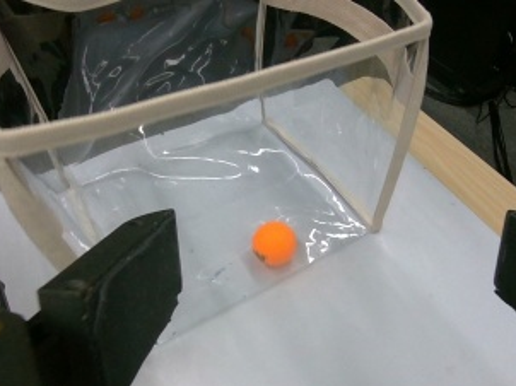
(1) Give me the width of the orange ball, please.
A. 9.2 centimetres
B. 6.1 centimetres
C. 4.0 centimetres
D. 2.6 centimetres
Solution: C
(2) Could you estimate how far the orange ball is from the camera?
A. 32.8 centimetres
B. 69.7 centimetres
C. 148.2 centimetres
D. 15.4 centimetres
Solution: A
